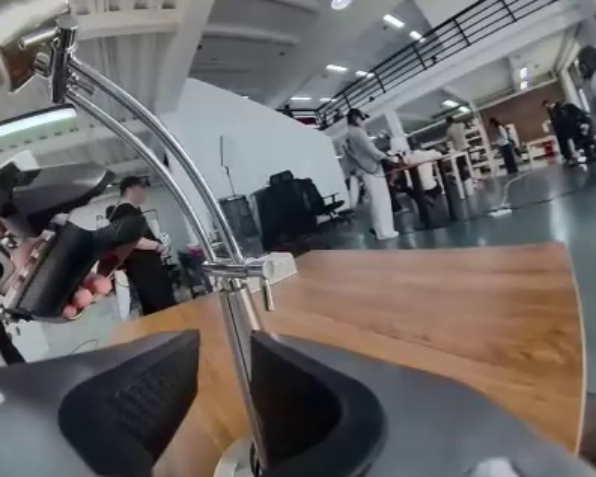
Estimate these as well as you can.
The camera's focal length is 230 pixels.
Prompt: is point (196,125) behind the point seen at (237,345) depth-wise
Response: Yep.

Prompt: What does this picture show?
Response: A gripper with dark fingers is held at a shiny metal stand by a wooden tabletop, in a large indoor workspace with several people in the background.

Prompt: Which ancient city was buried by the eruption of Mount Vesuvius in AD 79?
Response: Pompeii

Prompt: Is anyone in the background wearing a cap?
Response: Yes, at least one person is.

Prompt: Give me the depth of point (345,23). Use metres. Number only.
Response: 5.18

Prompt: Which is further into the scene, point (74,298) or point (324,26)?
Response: point (324,26)

